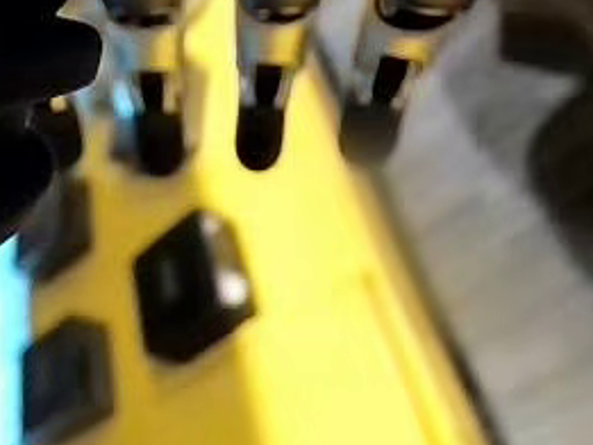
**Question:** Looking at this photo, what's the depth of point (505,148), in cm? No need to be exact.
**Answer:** 69 centimeters

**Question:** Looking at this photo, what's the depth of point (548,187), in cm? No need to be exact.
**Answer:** 66 centimeters

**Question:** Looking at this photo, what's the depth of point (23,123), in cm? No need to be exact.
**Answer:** 7 centimeters

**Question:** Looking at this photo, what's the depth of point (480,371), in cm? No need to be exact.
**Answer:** 65 centimeters

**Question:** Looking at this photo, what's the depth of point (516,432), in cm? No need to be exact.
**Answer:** 61 centimeters

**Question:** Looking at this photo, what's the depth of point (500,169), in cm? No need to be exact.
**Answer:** 69 centimeters

